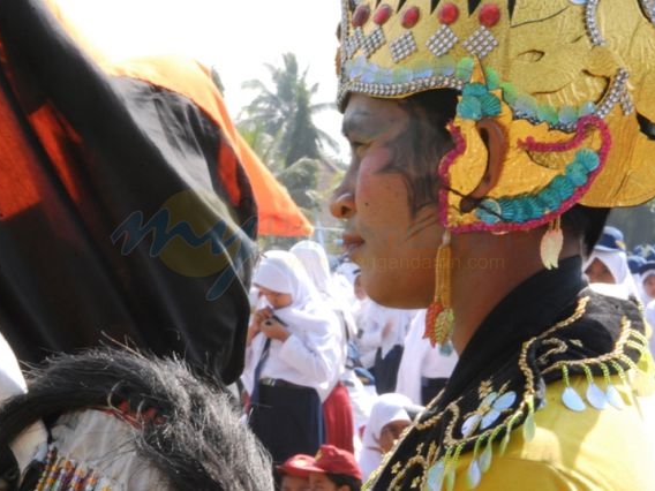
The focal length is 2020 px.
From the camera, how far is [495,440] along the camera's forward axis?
2.88 metres

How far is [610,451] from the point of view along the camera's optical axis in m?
2.87

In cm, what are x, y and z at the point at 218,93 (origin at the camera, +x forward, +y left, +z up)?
(454, 24, 34)

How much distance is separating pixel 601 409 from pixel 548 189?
0.46 m

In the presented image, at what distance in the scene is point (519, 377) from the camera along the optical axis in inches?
120

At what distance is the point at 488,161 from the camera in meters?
3.32

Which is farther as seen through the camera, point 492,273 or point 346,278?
point 346,278

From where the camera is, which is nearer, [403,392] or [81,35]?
[81,35]

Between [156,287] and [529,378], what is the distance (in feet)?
3.66

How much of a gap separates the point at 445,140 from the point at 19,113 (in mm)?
829

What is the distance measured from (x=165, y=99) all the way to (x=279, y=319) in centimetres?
755

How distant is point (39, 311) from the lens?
3.74 m

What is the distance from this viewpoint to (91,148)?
12.4ft

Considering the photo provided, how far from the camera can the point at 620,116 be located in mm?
3351

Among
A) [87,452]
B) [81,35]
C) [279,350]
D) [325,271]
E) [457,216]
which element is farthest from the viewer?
[325,271]

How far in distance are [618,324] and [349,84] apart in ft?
2.21

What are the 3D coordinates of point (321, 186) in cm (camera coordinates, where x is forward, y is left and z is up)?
(7844, 25, 230)

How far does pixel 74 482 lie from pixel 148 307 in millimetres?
1273

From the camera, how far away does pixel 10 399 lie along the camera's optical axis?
2858 mm

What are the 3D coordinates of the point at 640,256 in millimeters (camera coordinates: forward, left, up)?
(28065, -4335, -152)

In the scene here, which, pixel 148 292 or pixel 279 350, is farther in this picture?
pixel 279 350

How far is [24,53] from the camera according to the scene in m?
3.64

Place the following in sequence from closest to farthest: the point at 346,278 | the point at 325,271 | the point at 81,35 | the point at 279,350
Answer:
the point at 81,35 < the point at 279,350 < the point at 325,271 < the point at 346,278
